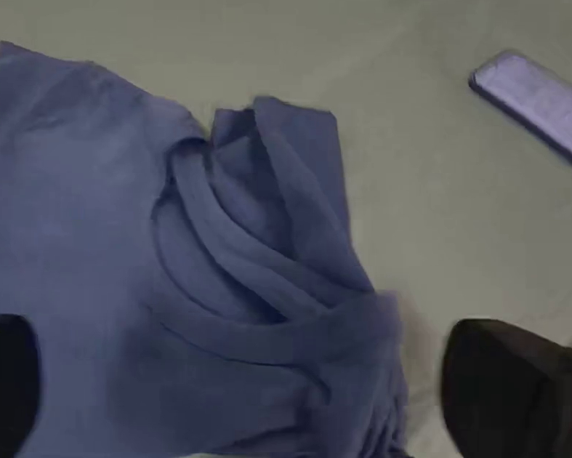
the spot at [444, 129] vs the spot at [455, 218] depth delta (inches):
1.7
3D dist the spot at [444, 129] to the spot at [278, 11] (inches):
9.4
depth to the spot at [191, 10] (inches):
17.0
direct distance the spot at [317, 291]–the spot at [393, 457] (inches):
3.5
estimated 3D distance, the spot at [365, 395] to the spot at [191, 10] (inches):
17.5
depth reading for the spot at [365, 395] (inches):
6.8
